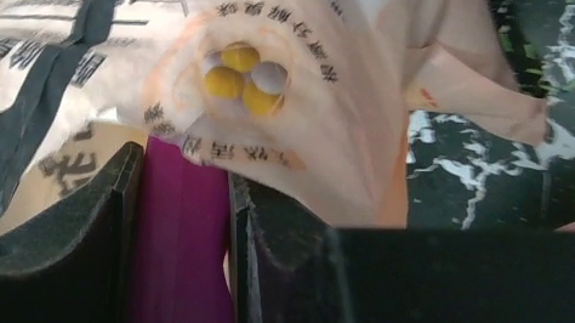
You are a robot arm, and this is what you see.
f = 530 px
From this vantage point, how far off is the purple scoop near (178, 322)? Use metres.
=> 0.096 metres
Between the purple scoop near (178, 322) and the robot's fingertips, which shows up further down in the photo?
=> the purple scoop near (178, 322)
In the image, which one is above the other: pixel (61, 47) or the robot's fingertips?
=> pixel (61, 47)
